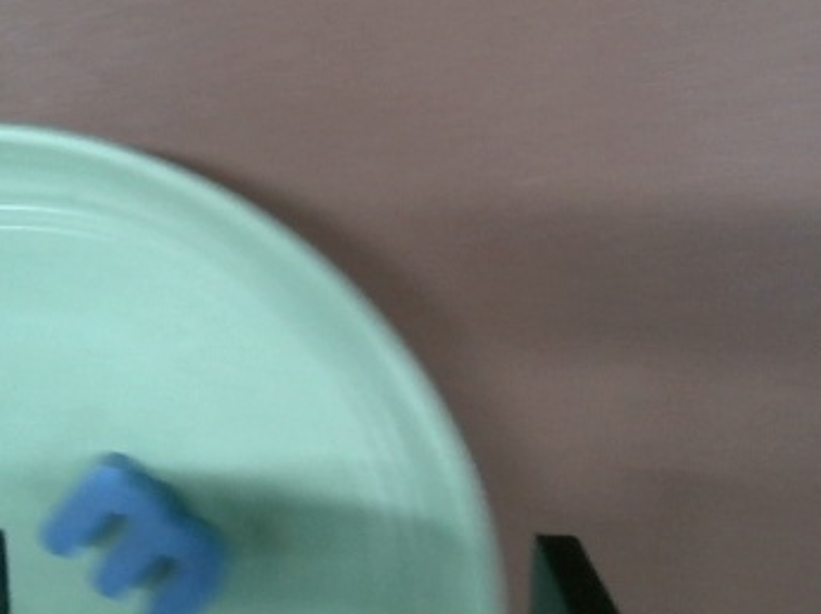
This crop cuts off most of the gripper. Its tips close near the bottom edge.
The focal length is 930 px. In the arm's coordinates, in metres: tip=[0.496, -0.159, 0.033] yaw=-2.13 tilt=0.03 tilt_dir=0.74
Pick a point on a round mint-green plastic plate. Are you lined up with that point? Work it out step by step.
Round mint-green plastic plate: at (343, 351)
Going straight down, the gripper lands at: (284, 517)
Offset right in the image: about 0.013 m
Offset up in the image: about 0.039 m
Image right, in the arm's axes = (cos(yaw), sin(yaw)) = (cos(-2.13), sin(-2.13)) = (-0.531, -0.848)
Image up, in the arm's axes = (-sin(yaw), cos(yaw)) = (0.848, -0.531)
Move = offset right * image right + offset up * image up = 0.013 * (-0.531, -0.848) + 0.039 * (0.848, -0.531) = (0.026, -0.032) m
New position = tip + move = (0.496, -0.159) + (0.026, -0.032) = (0.522, -0.191) m
Length of the move = sqrt(0.026^2 + (-0.032)^2) = 0.041 m
Lined up (within 0.02 m)? 0.041 >= 0.02, so no
